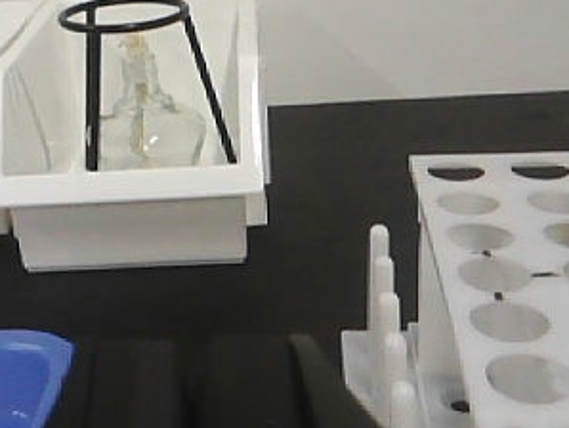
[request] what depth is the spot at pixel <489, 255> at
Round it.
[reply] 0.34 metres
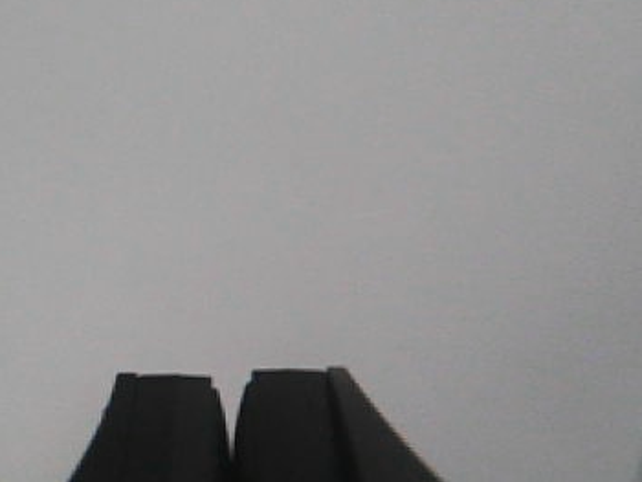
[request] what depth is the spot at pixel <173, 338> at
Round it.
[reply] 0.68 metres
